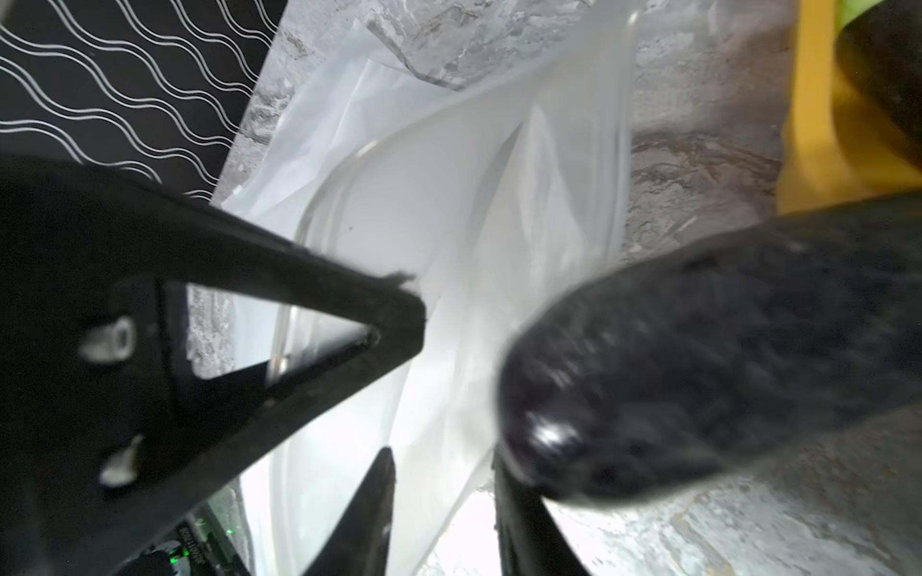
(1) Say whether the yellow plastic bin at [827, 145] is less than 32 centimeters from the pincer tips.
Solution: Yes.
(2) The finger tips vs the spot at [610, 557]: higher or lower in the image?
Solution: Higher.
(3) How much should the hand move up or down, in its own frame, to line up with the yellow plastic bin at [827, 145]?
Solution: 7.9 centimeters up.
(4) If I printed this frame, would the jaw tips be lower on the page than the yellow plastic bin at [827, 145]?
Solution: Yes.
